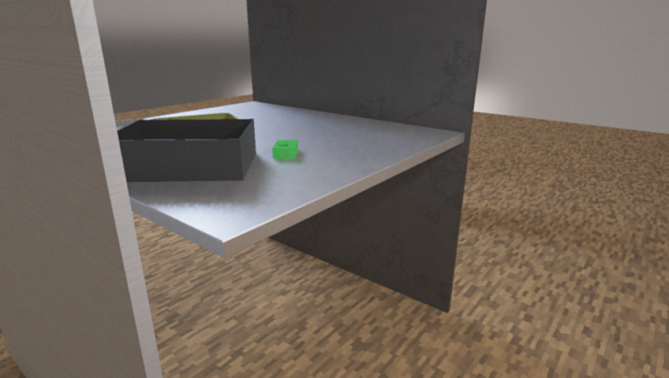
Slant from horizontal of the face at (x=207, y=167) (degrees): 90 degrees
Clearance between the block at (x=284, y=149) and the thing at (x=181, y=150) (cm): 4.6 centimetres
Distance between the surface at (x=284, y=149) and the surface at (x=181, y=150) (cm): 24.9 centimetres
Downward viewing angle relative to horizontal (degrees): 21 degrees
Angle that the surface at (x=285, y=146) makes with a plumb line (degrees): 85 degrees
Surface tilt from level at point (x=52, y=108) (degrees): 90 degrees
